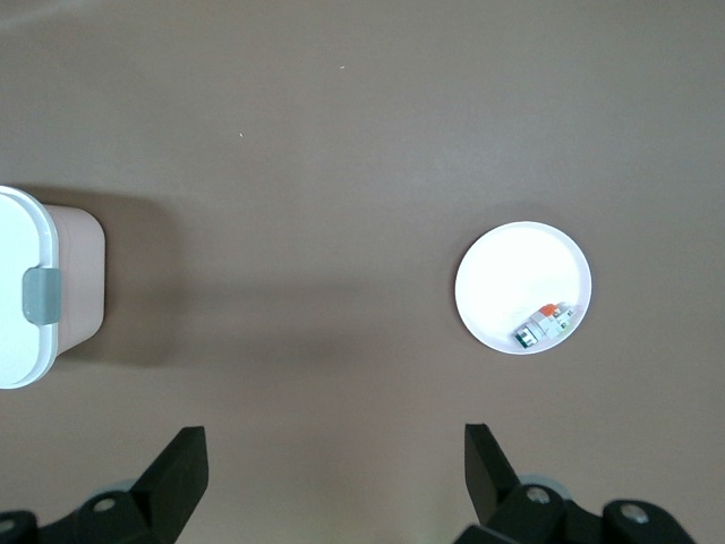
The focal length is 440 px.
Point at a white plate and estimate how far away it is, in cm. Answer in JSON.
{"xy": [522, 266], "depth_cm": 60.7}
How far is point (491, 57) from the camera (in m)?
0.580
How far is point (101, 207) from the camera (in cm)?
63.8
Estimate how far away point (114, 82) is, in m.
0.613
